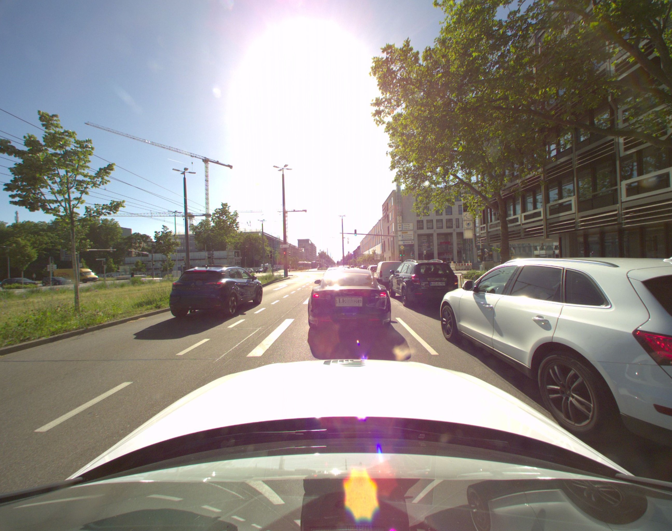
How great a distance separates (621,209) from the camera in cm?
1405

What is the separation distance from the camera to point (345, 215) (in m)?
68.0

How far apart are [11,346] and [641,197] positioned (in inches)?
993

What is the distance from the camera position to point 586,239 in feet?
66.6

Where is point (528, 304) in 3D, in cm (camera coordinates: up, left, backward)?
(-46, -217, -291)

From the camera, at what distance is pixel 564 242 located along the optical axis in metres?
19.4

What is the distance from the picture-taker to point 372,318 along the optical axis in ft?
17.7

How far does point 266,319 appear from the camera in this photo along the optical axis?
7176 millimetres

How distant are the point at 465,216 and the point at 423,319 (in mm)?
26156

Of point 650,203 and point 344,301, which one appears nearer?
point 344,301

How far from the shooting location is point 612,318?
2.03 meters

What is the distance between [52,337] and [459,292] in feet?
27.6

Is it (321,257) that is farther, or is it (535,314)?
(321,257)

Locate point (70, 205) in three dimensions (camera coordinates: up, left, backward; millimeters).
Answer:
(1703, 8025, -7477)

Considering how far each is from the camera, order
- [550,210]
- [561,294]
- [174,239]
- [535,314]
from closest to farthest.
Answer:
1. [561,294]
2. [535,314]
3. [550,210]
4. [174,239]

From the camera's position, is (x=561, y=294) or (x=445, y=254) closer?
(x=561, y=294)

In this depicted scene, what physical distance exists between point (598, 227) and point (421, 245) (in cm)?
5386

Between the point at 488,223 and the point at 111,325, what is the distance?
2995 centimetres

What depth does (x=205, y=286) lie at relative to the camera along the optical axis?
702cm

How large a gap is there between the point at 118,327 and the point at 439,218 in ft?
227

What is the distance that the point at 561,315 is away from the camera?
2.43 meters

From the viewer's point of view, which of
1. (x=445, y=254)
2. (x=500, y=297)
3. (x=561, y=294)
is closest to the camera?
(x=561, y=294)

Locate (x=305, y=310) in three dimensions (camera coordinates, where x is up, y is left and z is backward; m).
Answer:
(-1.59, 1.22, -8.69)
